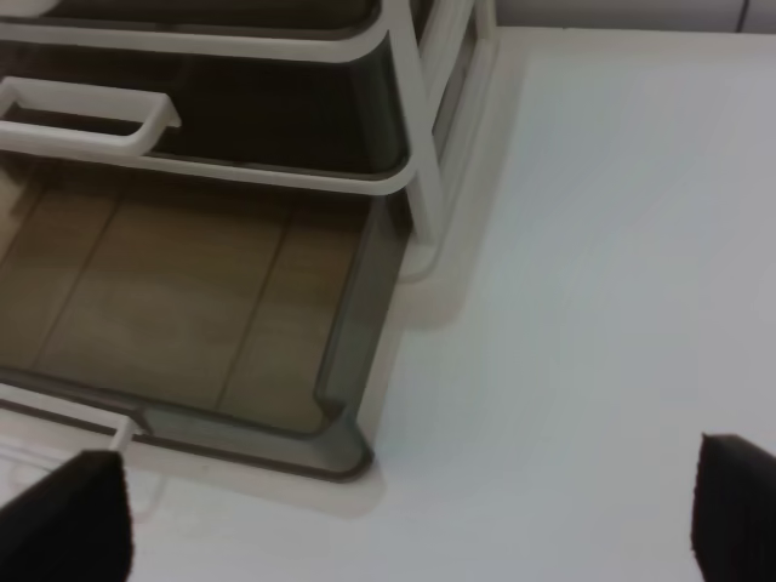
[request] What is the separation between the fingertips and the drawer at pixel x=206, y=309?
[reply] ~37.2cm
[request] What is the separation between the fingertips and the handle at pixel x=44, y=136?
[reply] ~33.6cm
